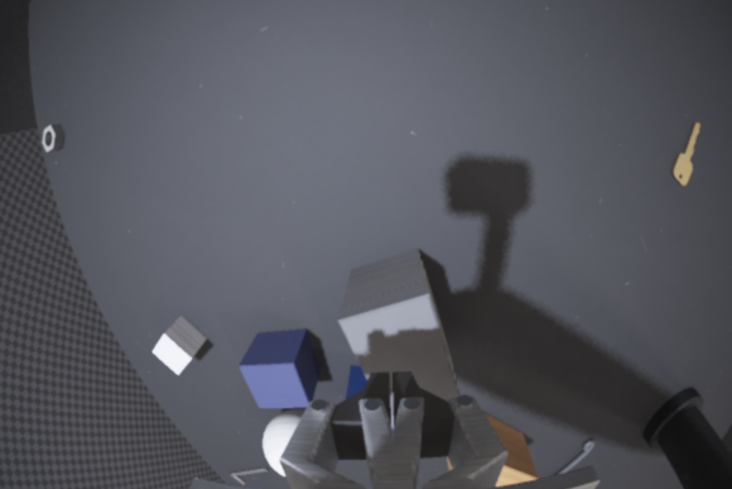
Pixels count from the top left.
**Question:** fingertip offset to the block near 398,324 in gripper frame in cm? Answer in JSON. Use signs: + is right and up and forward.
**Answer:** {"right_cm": 0.4, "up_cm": 0.6, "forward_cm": 3.7}

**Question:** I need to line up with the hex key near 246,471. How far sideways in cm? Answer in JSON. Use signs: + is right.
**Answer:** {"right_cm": -15.0}

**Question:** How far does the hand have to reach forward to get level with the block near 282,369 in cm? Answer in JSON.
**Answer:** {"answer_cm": 6.1}

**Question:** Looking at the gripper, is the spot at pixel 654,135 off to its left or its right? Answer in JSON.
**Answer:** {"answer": "right"}

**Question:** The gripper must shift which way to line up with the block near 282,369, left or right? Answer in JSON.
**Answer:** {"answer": "left"}

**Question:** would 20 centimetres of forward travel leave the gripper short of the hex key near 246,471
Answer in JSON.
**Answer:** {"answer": false}

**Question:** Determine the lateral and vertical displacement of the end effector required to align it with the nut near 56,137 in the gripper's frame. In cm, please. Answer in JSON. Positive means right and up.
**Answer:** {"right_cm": -24.9, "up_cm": 12.3}

